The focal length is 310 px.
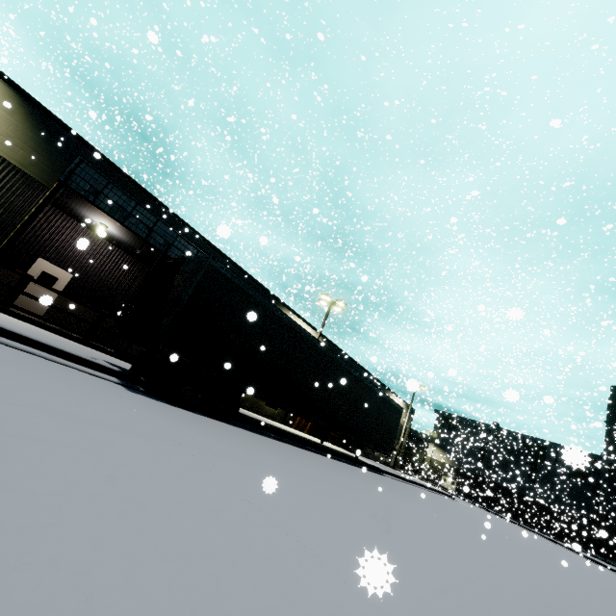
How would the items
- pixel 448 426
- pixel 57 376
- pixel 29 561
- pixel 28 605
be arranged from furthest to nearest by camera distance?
pixel 448 426 > pixel 57 376 > pixel 29 561 > pixel 28 605

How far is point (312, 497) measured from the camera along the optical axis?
4.43 m

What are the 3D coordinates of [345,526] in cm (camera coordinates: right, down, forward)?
(44, 261, 367)

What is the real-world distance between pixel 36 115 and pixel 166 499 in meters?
17.2

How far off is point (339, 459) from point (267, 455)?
29.4 feet

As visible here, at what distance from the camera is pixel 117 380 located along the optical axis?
7.45m

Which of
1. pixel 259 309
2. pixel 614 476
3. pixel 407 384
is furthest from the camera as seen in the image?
pixel 614 476

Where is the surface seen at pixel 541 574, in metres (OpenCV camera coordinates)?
(5.09, 5.80, 6.71)

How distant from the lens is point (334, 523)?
3596 millimetres

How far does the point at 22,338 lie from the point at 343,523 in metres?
7.18

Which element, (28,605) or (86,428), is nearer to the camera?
(28,605)

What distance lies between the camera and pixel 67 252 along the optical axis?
15.2 m

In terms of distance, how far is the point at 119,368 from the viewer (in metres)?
8.62

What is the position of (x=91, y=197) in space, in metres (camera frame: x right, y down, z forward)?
(-10.03, -5.12, 14.30)

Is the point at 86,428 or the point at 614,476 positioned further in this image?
the point at 614,476

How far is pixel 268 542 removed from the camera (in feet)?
7.59

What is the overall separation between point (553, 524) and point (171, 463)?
77.1 metres

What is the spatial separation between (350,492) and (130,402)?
4717mm

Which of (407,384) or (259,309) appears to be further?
(259,309)

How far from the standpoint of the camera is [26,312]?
1134 centimetres

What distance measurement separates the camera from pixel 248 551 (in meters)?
2.03

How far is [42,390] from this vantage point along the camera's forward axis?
3.83 m

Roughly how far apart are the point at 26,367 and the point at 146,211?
13.3 m
